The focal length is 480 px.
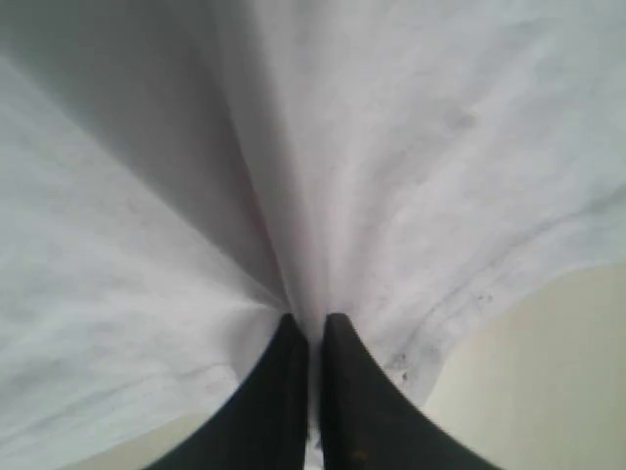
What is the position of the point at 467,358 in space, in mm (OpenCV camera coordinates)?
(60, 55, 189)

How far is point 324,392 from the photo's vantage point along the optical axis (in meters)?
0.096

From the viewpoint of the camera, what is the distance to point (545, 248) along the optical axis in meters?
0.170

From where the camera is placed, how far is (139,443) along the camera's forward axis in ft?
0.524

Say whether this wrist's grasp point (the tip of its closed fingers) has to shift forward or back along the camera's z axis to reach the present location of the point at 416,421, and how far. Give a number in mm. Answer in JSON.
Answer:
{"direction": "back", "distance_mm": 47}

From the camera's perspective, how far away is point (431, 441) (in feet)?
0.221

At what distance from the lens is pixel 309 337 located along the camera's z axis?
10.3 centimetres

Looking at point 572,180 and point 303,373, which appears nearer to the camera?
point 303,373

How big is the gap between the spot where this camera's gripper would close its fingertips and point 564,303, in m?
0.111

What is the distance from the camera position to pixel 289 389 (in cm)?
8.3

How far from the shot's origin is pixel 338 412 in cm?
7.6

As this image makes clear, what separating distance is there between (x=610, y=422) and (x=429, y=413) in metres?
0.088

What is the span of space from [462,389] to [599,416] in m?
0.070

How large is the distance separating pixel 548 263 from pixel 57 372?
16.2 cm

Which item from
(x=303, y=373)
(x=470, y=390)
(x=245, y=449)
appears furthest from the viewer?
(x=470, y=390)

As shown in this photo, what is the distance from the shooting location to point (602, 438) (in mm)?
221

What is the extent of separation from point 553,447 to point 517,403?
38 mm

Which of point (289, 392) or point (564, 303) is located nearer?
point (289, 392)

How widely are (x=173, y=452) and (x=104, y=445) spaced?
11.0 centimetres

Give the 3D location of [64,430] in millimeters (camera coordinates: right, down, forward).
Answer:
(-75, 65, 148)

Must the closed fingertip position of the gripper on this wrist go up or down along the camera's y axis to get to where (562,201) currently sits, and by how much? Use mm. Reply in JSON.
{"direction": "up", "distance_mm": 39}

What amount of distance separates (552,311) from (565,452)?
87 mm

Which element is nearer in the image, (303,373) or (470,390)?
(303,373)

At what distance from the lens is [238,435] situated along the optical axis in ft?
0.224

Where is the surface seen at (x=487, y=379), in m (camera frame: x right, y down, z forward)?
(0.071, 0.065, 0.195)

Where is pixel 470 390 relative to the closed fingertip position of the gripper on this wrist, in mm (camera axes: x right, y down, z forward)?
(63, 37, 77)

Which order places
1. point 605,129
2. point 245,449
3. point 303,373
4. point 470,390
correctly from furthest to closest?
1. point 470,390
2. point 605,129
3. point 303,373
4. point 245,449
